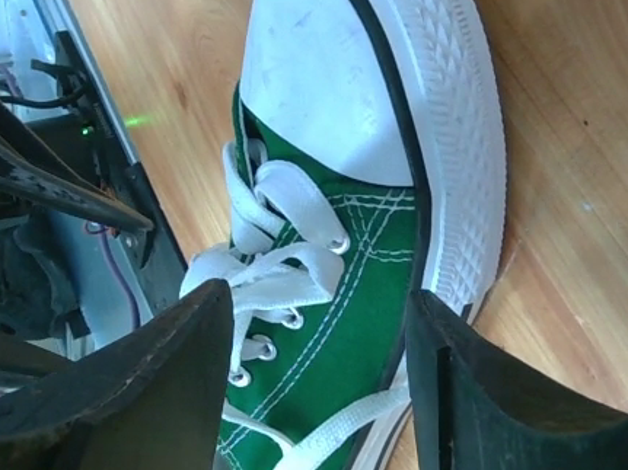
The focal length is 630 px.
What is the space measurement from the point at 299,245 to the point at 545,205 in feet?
0.211

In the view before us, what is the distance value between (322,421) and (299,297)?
5.3 centimetres

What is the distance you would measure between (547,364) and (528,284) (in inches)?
0.91

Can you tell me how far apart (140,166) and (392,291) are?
0.328 metres

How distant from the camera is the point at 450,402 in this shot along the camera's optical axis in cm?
8.7

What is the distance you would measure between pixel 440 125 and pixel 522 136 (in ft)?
0.091

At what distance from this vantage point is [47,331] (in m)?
0.948

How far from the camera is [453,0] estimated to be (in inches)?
5.24

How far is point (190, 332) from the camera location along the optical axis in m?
0.114

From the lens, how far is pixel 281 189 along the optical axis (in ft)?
0.536

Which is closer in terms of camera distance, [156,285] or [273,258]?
[273,258]

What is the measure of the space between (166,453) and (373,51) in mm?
90

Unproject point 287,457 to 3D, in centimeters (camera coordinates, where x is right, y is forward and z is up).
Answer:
(-0.8, 19.7, -6.9)

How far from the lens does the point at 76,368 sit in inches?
3.88

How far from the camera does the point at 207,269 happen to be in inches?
7.38

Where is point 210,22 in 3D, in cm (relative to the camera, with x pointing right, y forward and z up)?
(-4.7, 28.6, 9.8)

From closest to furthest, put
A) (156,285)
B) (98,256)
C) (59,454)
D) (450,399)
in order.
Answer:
(59,454) < (450,399) < (156,285) < (98,256)

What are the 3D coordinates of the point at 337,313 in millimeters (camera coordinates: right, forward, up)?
(7, 181, -22)

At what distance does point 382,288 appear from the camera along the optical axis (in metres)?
0.170

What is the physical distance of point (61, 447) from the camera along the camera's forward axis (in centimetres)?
6.4

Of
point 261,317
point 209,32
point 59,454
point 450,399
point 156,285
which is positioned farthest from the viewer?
point 156,285

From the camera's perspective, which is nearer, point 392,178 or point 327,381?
point 392,178

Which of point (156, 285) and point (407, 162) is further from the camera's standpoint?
point (156, 285)
